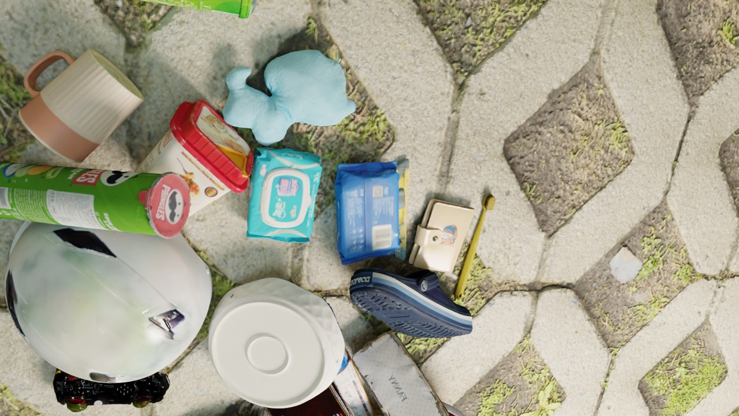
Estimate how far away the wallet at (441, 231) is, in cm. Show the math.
Edges: (452, 202), (426, 269)
Real size ≈ 11.4 cm
Size in the image = √((452 − 426)² + (269 − 202)²) = 72 px
Focal length ≈ 530 px
Depth = focal length × real size ÷ size in the image = 530 × 11.4 ÷ 72 = 83.9 cm
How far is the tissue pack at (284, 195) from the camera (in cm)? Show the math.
Edges: (290, 149), (277, 240)
Real size ≈ 12.8 cm
Size in the image = √((290 − 277)² + (240 − 149)²) = 92 px
Depth = focal length × real size ÷ size in the image = 530 × 12.8 ÷ 92 = 73.7 cm
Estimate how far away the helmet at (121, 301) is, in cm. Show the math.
Edges: (5, 294), (212, 294)
Real size ≈ 26.0 cm
Size in the image = 212 − 5 = 207 px
Depth = focal length × real size ÷ size in the image = 530 × 26.0 ÷ 207 = 66.6 cm
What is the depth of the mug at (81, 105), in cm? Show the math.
Edges: (109, 61), (34, 137)
Real size ≈ 12.4 cm
Size in the image = √((109 − 34)² + (137 − 61)²) = 107 px
Depth = focal length × real size ÷ size in the image = 530 × 12.4 ÷ 107 = 61.4 cm
